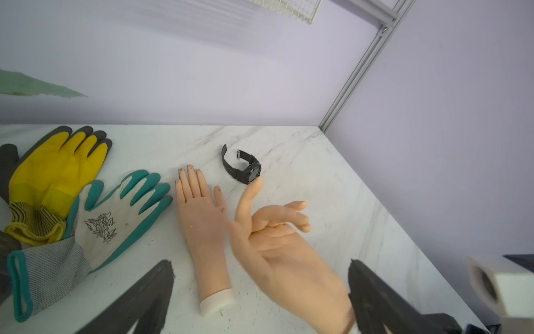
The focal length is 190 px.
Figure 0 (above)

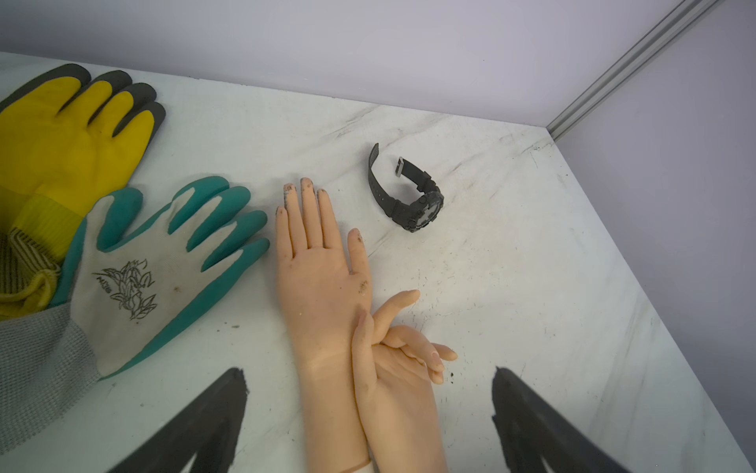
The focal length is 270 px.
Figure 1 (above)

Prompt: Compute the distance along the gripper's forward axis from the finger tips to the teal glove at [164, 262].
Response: 118 mm

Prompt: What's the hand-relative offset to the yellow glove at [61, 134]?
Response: left by 264 mm; up by 56 mm; forward by 173 mm

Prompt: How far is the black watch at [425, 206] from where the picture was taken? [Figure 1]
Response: 299 mm

